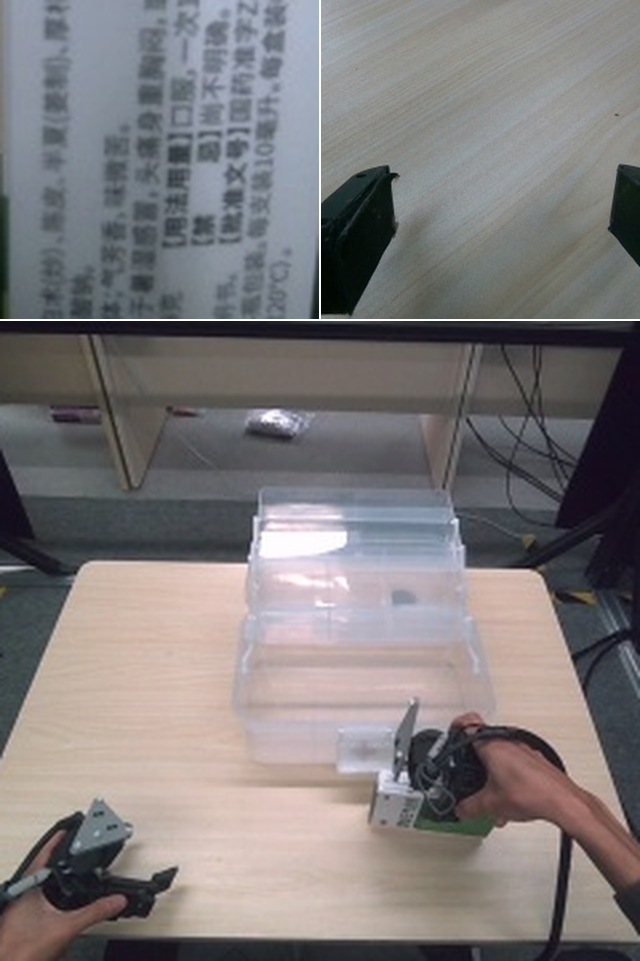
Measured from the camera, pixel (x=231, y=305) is 6.7 cm away.
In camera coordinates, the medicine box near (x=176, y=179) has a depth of 6.2 cm.
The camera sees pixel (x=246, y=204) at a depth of 6.5 cm.
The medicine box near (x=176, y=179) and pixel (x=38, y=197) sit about 1.3 cm from each other.
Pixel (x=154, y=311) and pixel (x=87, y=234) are 1.0 cm apart.
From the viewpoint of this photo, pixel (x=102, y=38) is 5.7 cm away.
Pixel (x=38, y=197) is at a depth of 6.2 cm.
